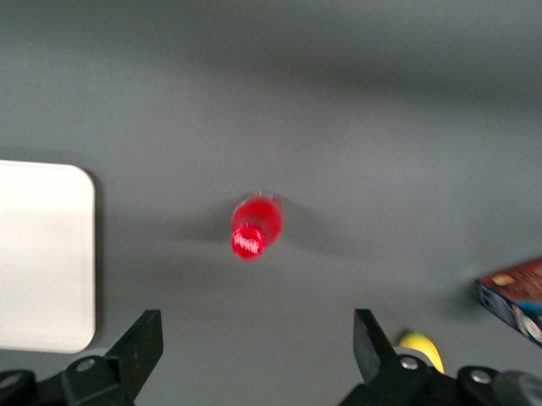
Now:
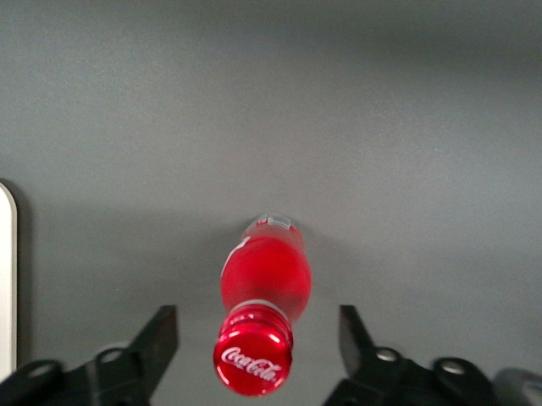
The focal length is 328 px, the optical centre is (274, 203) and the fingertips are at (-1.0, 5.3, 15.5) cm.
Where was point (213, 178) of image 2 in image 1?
[223, 167]
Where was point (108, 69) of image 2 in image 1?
[153, 94]
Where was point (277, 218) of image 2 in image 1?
[265, 192]
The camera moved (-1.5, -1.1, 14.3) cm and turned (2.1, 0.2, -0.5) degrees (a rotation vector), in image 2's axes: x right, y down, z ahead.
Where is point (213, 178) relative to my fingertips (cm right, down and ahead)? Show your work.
Same point in image 1: (223, 167)
Lens distortion: small
Without the rotation = (223, 167) rotated by (-2.1, -0.2, 0.5) degrees = (222, 179)
Shift in x = 222 - 213 = 9 px, too small to triangulate
Estimated depth ≈ 27.3 cm
Right of the camera = (x - centre x) * depth / focal length = (213 - 274) * 27.3 / 328 = -5.1 cm
Down from the camera = (y - centre y) * depth / focal length = (178 - 203) * 27.3 / 328 = -2.1 cm
Offset = (right, down, depth) - fingertips = (-5.1, -2.1, 27.3) - (-1.0, 5.3, 15.5) = (-4.1, -7.4, 11.8) cm
Would closing now pinch that exact spot? no
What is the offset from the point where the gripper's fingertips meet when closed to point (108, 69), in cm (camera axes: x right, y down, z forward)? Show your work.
Same point in image 1: (153, 94)
Lens distortion: small
Without the rotation = (153, 94) rotated by (-2.1, -0.2, 0.5) degrees = (154, 106)
Shift in x = 154 - 108 = 46 px
Pixels from centre = 154 - 274 = -120 px
Depth = (focal length * move right - pixels from centre * move ahead) / shift = (328 * (-1.5) - (-120) * 14.3) / 46 = (-492 - (-1716)) / 46 = 1224 / 46 = 26.6 cm
Right of the camera ≈ -13.6 cm
Down from the camera ≈ -11.1 cm
Offset = (right, down, depth) - fingertips = (-13.6, -11.1, 26.6) - (-1.0, 5.3, 15.5) = (-12.6, -16.4, 11.1) cm
Would closing now pinch that exact spot? no
